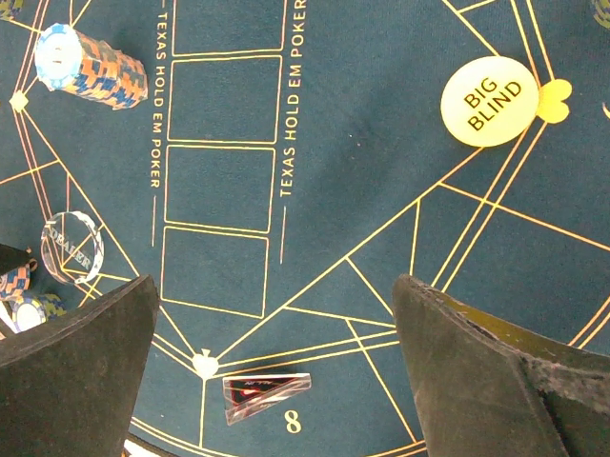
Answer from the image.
Q: What distance is the point at (350, 415) from the camera at? Give it in inches. Digits only.
A: 11.3
Q: Say the depth of the point at (268, 288). Give it in inches. Digits only.
A: 11.7
Q: What's the spatial distance between the point at (344, 382) and the point at (350, 415)? Give it in inches. Digits only.
A: 0.9
Q: What is the range offset of the point at (195, 216) behind the point at (540, 231)? Give it in inches. Digits only.
A: 2.5
Q: Let me know the depth of the point at (378, 411). Give it in inches. Digits only.
A: 11.1
Q: How far back from the lens is the point at (344, 382)? Give it in inches. Digits only.
A: 11.3
Q: Tell me the distance from the camera to the point at (305, 165). Give it in inches. Digits only.
A: 11.1
